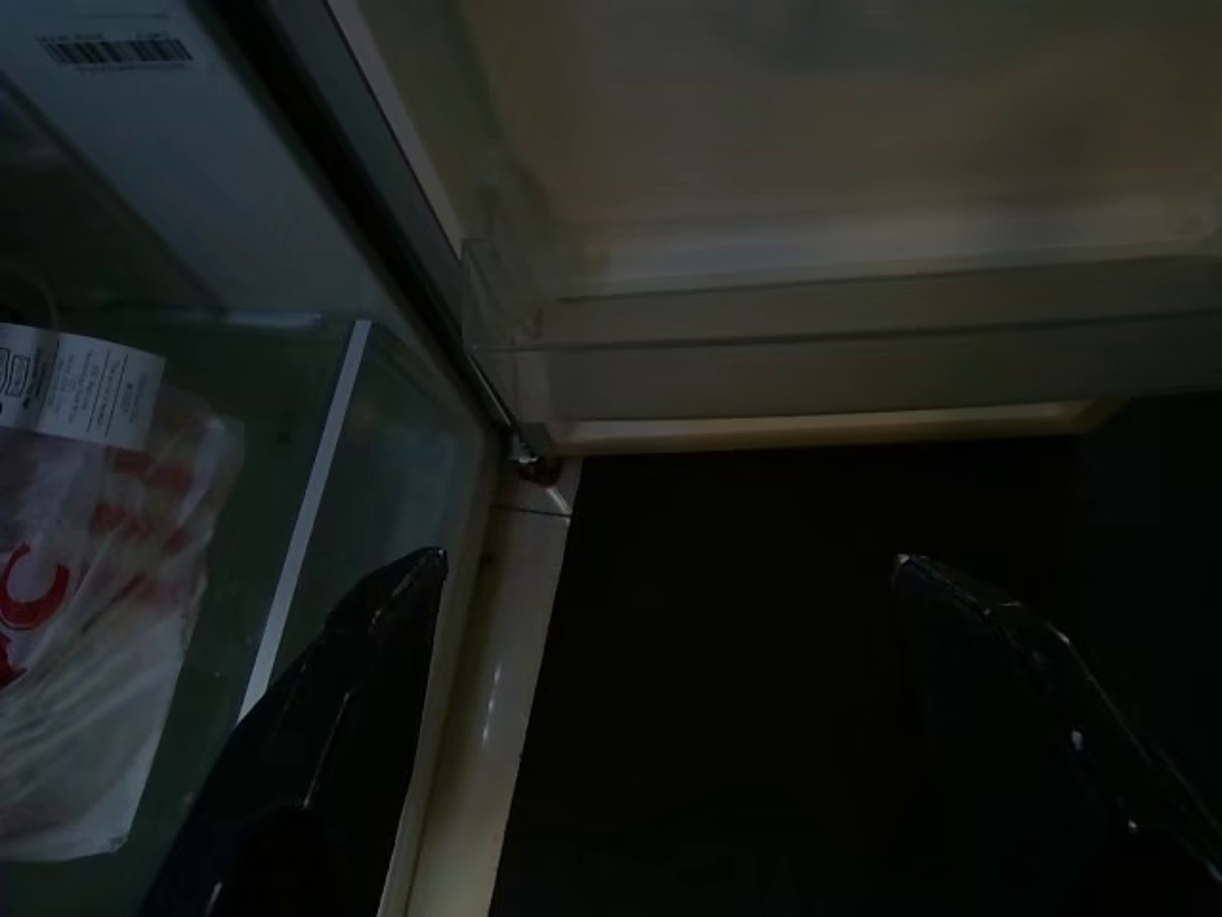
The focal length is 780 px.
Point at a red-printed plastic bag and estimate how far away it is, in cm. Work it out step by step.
Location: (104, 526)
Edge pixels: (121, 451), (121, 843)
Apparent size = 843 - 451 = 392 px
True size ≈ 20.7 cm
Depth = focal length * true size / apparent size = 780 * 20.7 / 392 = 41.2 cm
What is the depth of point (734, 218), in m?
0.47
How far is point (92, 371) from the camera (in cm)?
40.0
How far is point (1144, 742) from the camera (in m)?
0.07
